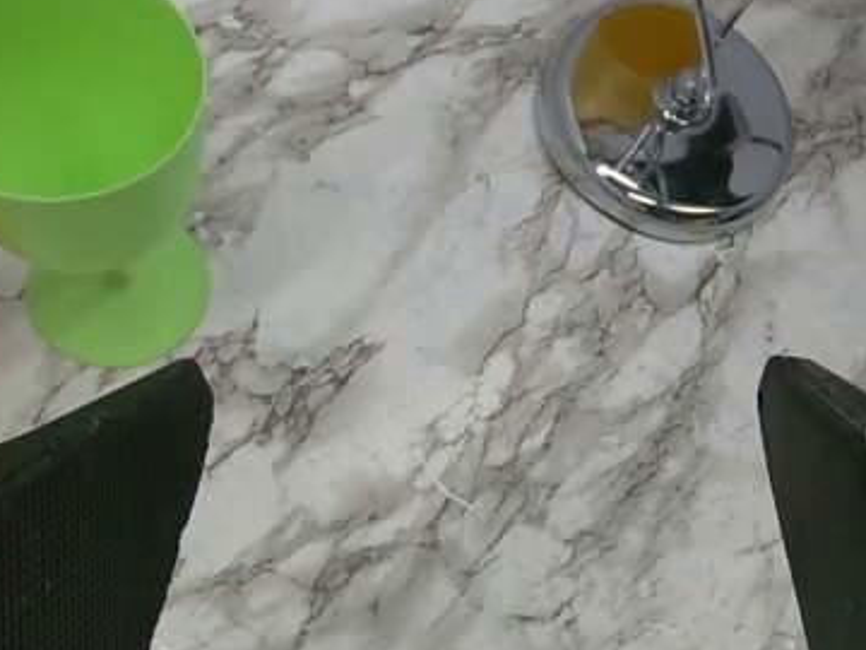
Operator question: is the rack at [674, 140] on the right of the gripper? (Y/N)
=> Y
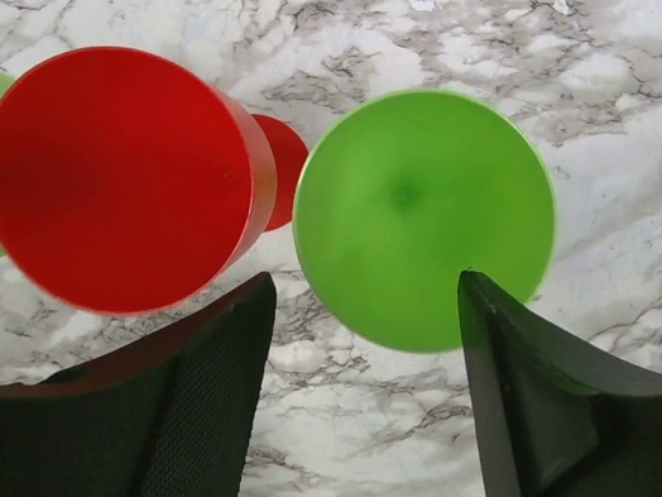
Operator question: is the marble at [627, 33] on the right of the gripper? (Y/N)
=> Y
